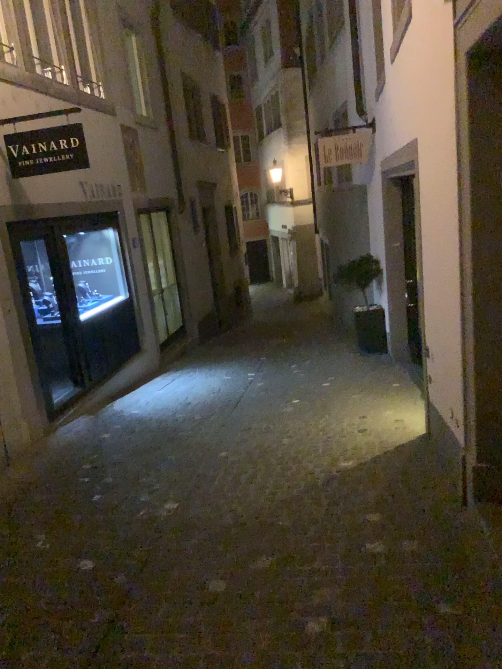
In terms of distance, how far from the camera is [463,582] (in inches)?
98.3

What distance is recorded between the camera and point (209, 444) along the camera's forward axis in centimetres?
480

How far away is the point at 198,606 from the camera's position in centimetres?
254

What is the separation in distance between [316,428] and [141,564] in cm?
216

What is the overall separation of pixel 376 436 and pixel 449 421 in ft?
3.50

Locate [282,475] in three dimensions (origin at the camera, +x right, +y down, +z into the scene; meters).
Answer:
(0.23, 1.05, 3.93)

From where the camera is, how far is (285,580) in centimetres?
265

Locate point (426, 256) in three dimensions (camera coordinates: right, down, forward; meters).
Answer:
(1.14, -0.46, 3.59)

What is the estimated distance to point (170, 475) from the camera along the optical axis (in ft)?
13.7

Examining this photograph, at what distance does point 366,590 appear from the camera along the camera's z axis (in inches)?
98.6

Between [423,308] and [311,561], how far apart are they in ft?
6.39

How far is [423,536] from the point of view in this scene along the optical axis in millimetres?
2912

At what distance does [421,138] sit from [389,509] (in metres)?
2.25

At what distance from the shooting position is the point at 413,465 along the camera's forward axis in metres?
3.77

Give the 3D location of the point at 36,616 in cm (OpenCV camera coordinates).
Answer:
(-97, 132, 254)

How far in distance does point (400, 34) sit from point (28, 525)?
14.4 ft

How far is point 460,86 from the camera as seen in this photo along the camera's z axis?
2.56 metres

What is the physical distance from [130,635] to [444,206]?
8.48ft
